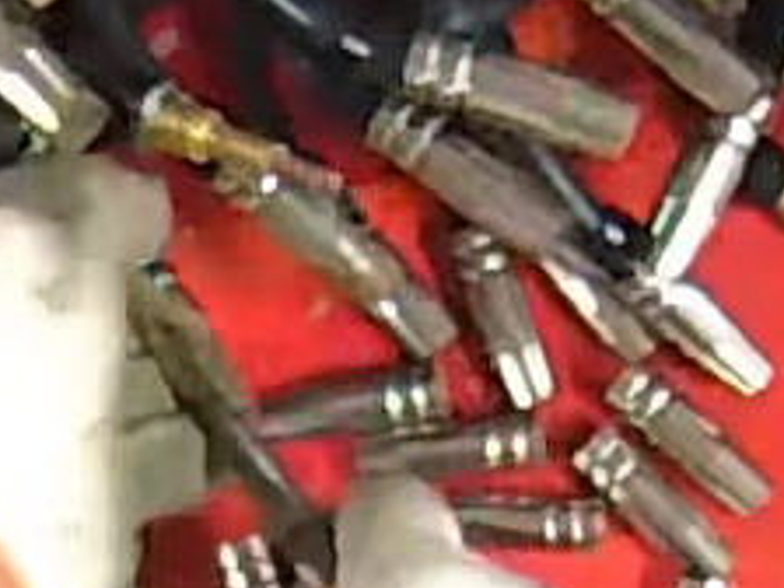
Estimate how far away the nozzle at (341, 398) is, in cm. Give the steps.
Opposite edges: (256, 417), (446, 391)
Physical size ≈ 5.5 cm
Size in pixels = √((446 - 256)² + (417 - 391)²) = 192 px
Focal length ≈ 1960 px
Depth = focal length × physical size / size in pixels = 1960 × 5.5 / 192 = 56.1 cm
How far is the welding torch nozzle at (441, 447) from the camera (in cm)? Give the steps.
Opposite edges: (356, 471), (545, 436)
Physical size ≈ 5.4 cm
Size in pixels = √((545 - 356)² + (471 - 436)²) = 192 px
Depth = focal length × physical size / size in pixels = 1960 × 5.4 / 192 = 55.1 cm
